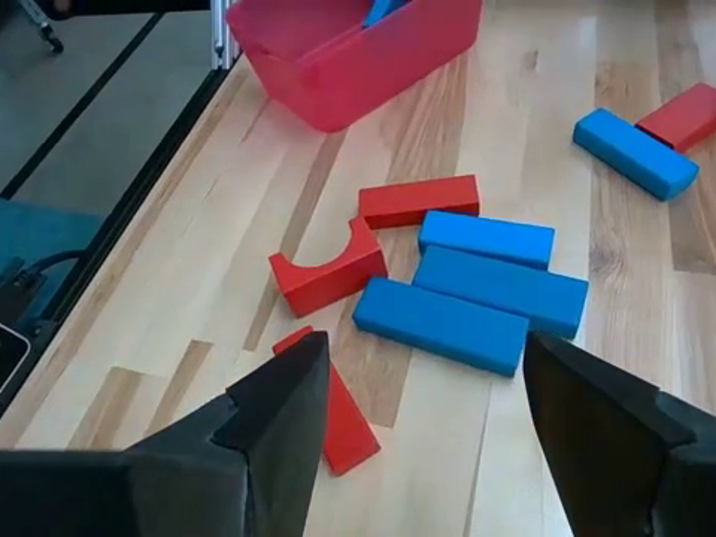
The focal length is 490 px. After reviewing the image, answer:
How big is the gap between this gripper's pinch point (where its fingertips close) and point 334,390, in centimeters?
14.2

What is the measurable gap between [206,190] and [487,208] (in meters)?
0.208

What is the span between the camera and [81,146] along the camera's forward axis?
1.893 m

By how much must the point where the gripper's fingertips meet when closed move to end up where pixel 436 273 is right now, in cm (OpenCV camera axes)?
(2.8, -1.6, 16.0)

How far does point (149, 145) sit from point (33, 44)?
1.325 m

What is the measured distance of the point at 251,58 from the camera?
15.63 inches

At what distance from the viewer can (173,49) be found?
2.189 m

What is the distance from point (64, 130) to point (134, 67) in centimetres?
42.0

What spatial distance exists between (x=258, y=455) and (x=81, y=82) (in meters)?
2.586

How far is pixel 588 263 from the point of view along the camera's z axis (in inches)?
10.58

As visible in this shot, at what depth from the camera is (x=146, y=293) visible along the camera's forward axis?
1.064 feet

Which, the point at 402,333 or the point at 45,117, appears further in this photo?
the point at 45,117

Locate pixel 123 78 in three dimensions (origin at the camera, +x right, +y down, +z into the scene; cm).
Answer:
(-101.4, -82.3, 213.0)

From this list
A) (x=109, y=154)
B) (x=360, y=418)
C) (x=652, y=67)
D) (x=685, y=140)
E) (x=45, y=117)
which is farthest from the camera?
(x=45, y=117)

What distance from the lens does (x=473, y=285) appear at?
259 mm

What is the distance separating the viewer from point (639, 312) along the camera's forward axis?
0.246 m

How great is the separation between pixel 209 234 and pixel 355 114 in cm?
14.5

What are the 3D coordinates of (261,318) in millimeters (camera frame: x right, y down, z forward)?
(-57, 30, 294)

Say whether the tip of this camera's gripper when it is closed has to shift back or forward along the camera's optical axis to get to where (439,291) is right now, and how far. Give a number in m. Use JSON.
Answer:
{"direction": "forward", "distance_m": 0.155}

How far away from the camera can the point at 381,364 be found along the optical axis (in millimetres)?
261

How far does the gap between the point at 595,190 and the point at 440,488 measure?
202 mm

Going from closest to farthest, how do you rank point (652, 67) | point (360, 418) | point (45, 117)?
point (360, 418)
point (652, 67)
point (45, 117)

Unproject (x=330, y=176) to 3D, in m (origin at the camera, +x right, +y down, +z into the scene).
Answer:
(-0.019, -0.066, 0.352)

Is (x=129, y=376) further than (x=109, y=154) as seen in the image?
No

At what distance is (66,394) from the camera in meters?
0.292

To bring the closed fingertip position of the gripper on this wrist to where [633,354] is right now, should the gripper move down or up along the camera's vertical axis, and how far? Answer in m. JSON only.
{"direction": "down", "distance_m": 0.024}

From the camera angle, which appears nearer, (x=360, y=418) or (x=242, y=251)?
(x=360, y=418)
